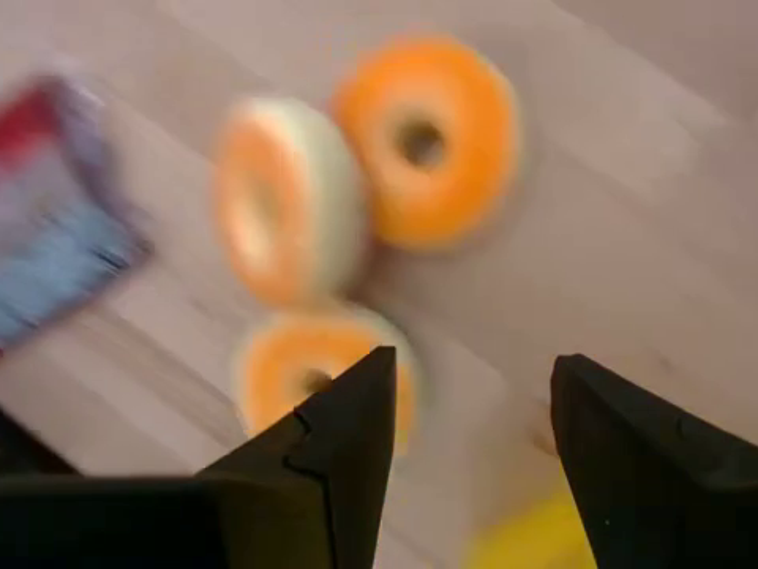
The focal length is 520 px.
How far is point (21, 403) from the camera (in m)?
0.283
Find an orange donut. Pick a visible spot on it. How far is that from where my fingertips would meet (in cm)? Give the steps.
Where the fingertips would meet: at (480, 368), depth: about 10.9 cm
Orange donut: at (427, 119), depth: about 20.1 cm
Forward = object depth - fingertip depth = 20.1 - 10.9 = 9.2 cm
Right of the fingertips: about -1.2 cm
Down from the fingertips: about -8.1 cm
Distance = sqrt(forward^2 + right^2 + down^2) = sqrt(9.2^2 + (-1.2)^2 + (-8.1)^2) = 12.3 cm
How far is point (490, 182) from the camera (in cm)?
19.7
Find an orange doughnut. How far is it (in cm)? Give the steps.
Position in the image: (291, 199)
Opposite edges: (291, 100), (291, 302)
Size in the image = 302 - 100 = 202 px
True size: about 7.7 cm
Depth = focal length * true size / size in the image = 520 * 7.7 / 202 = 19.8 cm
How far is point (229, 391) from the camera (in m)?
0.260
